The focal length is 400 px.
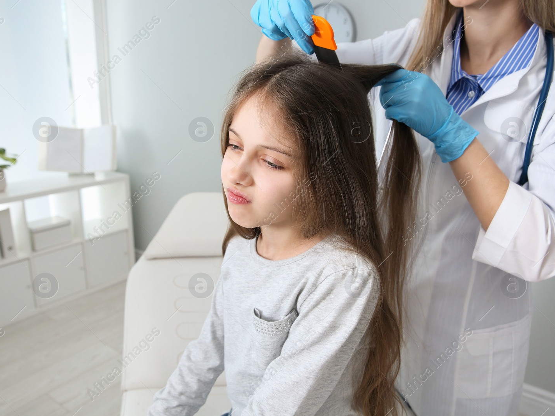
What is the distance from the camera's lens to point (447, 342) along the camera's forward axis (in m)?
0.89

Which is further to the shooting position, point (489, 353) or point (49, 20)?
point (49, 20)

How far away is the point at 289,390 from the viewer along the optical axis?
0.65m

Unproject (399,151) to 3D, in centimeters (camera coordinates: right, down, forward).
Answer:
(26, -12, 84)

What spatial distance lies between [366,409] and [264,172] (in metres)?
0.50

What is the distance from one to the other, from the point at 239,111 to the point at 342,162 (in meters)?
0.21

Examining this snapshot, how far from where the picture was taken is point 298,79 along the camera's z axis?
0.68 metres

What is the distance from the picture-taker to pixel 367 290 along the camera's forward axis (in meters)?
0.65

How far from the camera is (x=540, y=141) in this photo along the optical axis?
2.47ft

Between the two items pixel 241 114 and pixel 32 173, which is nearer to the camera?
pixel 241 114

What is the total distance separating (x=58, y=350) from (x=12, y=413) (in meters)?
0.40

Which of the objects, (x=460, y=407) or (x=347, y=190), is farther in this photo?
(x=460, y=407)

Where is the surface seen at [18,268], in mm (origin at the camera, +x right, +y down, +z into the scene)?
(-1435, 335, 2211)

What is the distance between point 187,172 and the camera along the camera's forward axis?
2.51 meters

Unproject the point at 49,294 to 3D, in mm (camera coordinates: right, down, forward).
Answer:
(-1363, 520, 2387)

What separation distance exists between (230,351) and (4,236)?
6.27 ft

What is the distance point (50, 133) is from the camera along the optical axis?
7.70ft

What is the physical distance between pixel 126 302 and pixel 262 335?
36.0 inches

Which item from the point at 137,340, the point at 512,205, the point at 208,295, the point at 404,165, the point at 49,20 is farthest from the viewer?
the point at 49,20

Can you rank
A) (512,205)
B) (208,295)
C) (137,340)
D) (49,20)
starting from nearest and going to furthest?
1. (512,205)
2. (137,340)
3. (208,295)
4. (49,20)

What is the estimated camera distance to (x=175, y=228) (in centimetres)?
181

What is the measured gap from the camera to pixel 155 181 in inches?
108

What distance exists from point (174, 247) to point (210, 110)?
2.98ft
